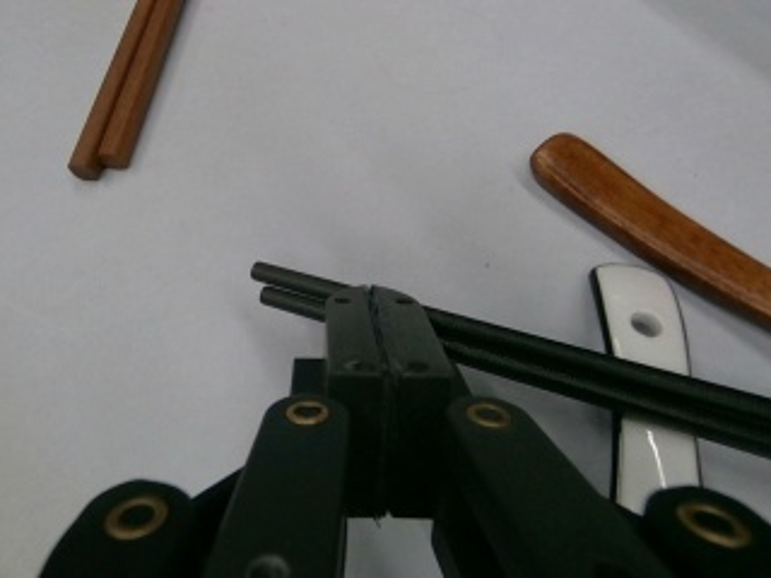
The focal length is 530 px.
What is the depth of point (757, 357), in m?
0.113
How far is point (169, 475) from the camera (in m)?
0.115
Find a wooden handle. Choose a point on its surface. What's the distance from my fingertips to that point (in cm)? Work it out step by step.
Where the fingertips would meet: at (356, 319), depth ~ 11.2 cm
Wooden handle: at (579, 174), depth ~ 13.1 cm
Forward = object depth - fingertip depth = 13.1 - 11.2 = 1.9 cm
Right of the fingertips ~ 5.8 cm
Down from the fingertips ~ -3.5 cm
Straight-line distance = sqrt(forward**2 + right**2 + down**2) = sqrt(1.9**2 + 5.8**2 + (-3.5)**2) = 7.0 cm
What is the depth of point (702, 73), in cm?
14.7
